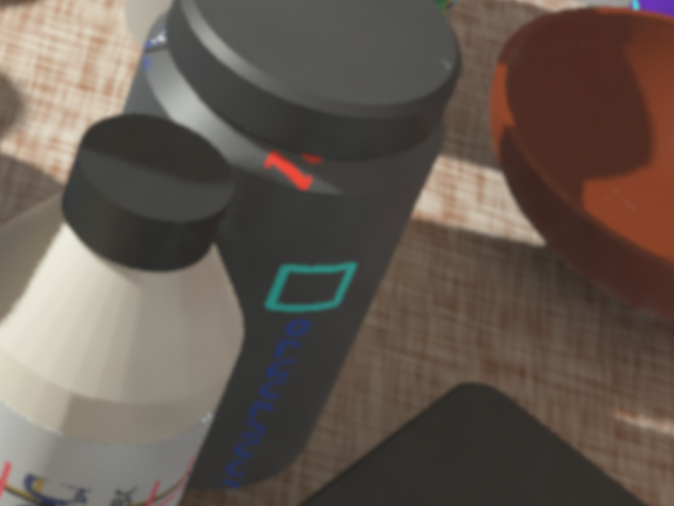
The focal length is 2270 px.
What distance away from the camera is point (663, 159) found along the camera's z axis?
0.673 metres

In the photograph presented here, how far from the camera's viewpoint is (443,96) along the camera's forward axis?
0.462 metres

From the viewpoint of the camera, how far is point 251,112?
44.9cm

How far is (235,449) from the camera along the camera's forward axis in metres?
0.507

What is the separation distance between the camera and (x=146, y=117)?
427 millimetres

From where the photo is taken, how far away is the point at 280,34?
1.500ft

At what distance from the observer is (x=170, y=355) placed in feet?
1.385
